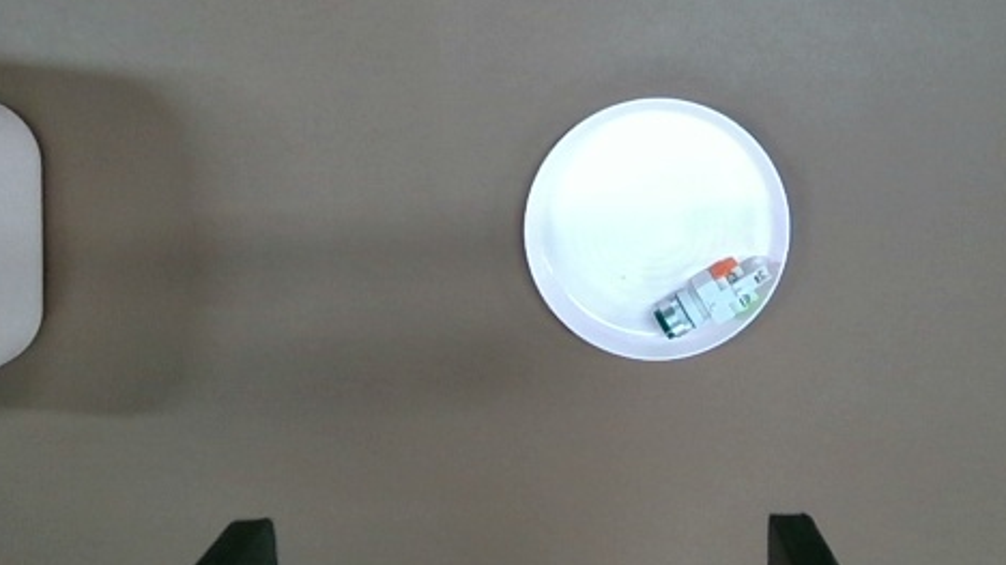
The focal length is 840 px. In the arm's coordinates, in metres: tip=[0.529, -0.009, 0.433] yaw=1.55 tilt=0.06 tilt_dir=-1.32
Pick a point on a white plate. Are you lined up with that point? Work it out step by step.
White plate: at (618, 213)
Spot straight below the gripper: (592, 232)
Offset right in the image ≈ 0.018 m
Offset up in the image ≈ 0.013 m
Image right, in the arm's axes = (cos(yaw), sin(yaw)) = (cos(1.55), sin(1.55)) = (0.021, 1.000)
Image up, in the arm's axes = (-sin(yaw), cos(yaw)) = (-1.000, 0.021)
Move = offset right · image right + offset up · image up = 0.018 · (0.021, 1.000) + 0.013 · (-1.000, 0.021) = (-0.013, 0.018) m
Goal = tip + move = (0.529, -0.009) + (-0.013, 0.018) = (0.516, 0.009) m
Length of the move = √((-0.013)² + 0.018²) = 0.022 m
Lined up (within 0.02 m)? 0.022 ≥ 0.02, so no
